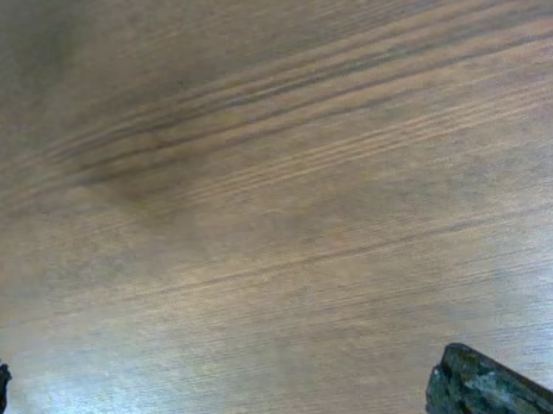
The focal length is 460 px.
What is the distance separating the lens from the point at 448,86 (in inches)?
8.77

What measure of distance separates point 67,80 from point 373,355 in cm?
23.3

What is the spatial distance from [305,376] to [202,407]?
0.203ft

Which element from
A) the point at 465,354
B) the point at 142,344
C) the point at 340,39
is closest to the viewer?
the point at 465,354

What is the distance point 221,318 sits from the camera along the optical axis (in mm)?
247

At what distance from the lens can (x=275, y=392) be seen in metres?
0.242

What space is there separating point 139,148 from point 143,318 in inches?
3.85

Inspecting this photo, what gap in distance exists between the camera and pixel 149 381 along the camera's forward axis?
256mm

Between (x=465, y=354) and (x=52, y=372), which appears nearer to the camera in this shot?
(x=465, y=354)

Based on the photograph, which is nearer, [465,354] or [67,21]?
[465,354]

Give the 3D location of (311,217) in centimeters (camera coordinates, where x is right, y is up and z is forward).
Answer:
(1.7, -0.5, 23.6)

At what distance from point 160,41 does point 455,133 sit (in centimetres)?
16.4

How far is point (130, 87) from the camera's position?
0.838ft

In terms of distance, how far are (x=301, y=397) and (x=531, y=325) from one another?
4.43 inches

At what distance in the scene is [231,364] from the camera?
0.246 meters

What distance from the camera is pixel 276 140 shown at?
0.239m

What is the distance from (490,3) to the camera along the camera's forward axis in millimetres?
218

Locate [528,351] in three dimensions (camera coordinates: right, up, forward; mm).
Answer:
(112, -65, 219)

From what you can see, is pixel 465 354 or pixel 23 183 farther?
pixel 23 183

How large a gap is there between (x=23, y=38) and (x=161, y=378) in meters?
0.228

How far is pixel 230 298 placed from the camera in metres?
0.246

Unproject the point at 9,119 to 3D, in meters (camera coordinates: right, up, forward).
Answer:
(-0.173, 0.057, 0.274)

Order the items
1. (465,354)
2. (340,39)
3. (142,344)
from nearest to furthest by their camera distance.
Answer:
(465,354)
(340,39)
(142,344)
